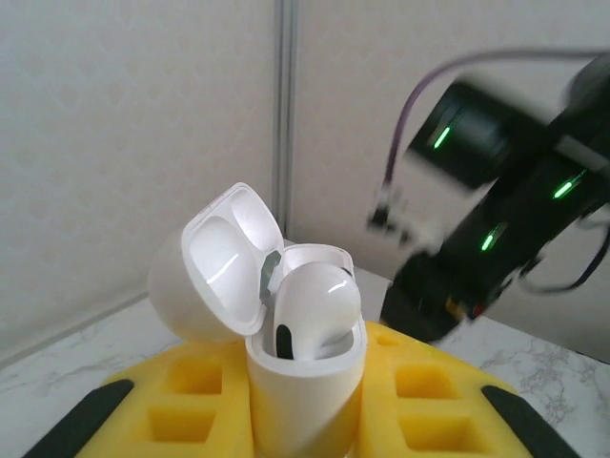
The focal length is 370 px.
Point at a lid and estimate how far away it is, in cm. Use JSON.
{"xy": [230, 247], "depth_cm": 7.2}
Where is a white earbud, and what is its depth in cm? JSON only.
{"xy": [318, 295], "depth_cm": 6.5}
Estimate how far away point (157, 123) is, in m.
0.61
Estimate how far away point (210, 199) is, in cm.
75.4
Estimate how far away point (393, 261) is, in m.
0.81
